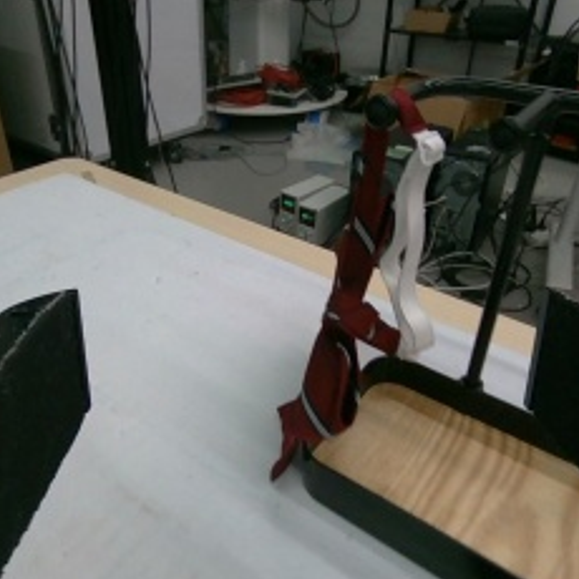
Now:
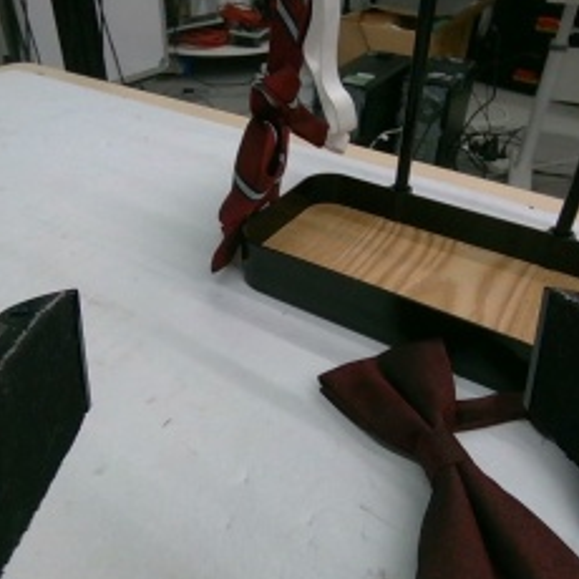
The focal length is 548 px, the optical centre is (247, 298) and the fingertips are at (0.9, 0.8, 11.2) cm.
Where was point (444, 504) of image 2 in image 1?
out of view
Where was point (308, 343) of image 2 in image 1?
out of view
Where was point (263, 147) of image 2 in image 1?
[336, 374]
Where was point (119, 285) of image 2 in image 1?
[172, 485]
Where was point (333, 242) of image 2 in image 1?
[398, 443]
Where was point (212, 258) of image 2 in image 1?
[272, 465]
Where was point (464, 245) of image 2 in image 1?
[541, 453]
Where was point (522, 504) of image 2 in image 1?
out of view
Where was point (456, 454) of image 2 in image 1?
out of view
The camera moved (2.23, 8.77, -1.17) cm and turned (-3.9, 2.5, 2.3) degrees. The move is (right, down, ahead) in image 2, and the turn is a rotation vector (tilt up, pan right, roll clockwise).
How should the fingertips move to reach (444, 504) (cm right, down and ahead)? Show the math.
Match in image 1: out of view, so can't triangulate
Estimated depth: about 17.6 cm
Right of the camera = (x - centre x) * depth / focal length = (444 - 247) * 17.6 / 548 = 6.3 cm
Down from the camera = (y - centre y) * depth / focal length = (504 - 298) * 17.6 / 548 = 6.6 cm
Offset = (right, down, depth) - fingertips = (6.3, 6.6, 17.6) - (0.9, 0.8, 11.2) = (5.4, 5.8, 6.4) cm
Between the fingers? no
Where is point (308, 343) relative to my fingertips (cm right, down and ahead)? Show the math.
Match in image 1: out of view, so can't triangulate
Estimated depth: about 26.5 cm
Right of the camera = (x - centre x) * depth / focal length = (308 - 247) * 26.5 / 548 = 2.9 cm
Down from the camera = (y - centre y) * depth / focal length = (343 - 298) * 26.5 / 548 = 2.2 cm
Offset = (right, down, depth) - fingertips = (2.9, 2.2, 26.5) - (0.9, 0.8, 11.2) = (2.0, 1.4, 15.3) cm
Between the fingers? no
